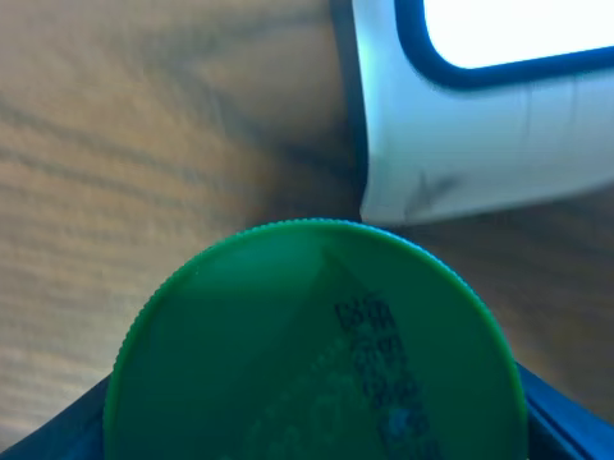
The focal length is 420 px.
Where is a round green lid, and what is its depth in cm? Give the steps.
Pixel: (314, 350)
Edge pixels: (125, 339), (503, 339)
Apparent size = 503 - 125 = 378 px
Physical size ~ 6.3 cm
Depth = focal length * physical size / apparent size = 420 * 6.3 / 378 = 7.0 cm
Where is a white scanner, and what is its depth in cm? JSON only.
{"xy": [527, 97], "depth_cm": 8.3}
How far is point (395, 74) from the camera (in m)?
0.080
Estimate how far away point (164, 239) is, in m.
0.148
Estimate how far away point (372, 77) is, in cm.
8.1
